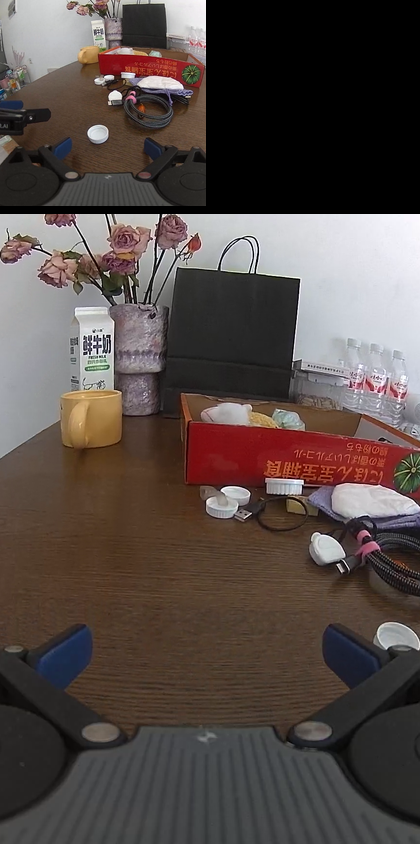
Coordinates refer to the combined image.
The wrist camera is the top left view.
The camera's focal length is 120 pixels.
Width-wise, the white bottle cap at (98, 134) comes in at 1.2 inches.
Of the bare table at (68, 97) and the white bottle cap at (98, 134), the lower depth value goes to the white bottle cap.
